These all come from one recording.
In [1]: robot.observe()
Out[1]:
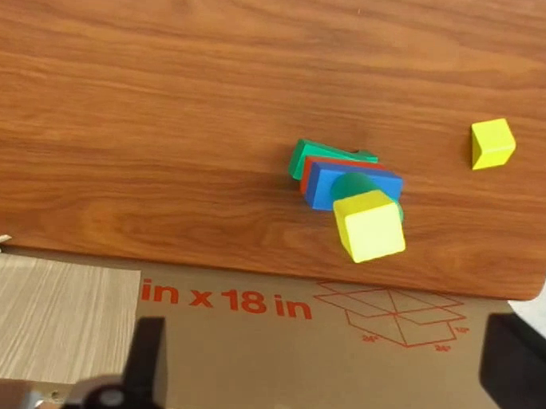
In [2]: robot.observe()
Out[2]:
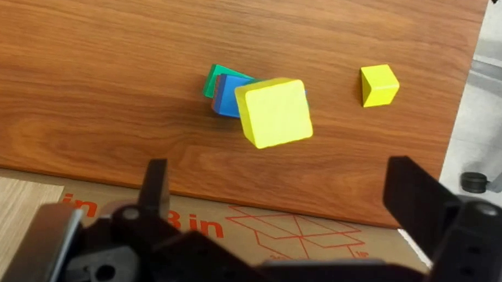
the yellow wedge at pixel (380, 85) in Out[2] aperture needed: 3.5 cm.
